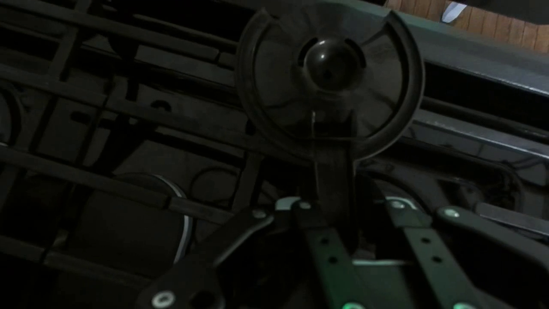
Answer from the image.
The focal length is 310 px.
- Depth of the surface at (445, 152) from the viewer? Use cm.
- About 26.3 cm.
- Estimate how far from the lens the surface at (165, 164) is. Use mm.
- About 255 mm.
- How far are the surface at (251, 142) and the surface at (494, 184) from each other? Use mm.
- About 208 mm.
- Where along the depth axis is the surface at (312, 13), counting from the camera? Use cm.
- About 16.5 cm.
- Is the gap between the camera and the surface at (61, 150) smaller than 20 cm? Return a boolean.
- False
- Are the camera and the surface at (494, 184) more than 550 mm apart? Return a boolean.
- False
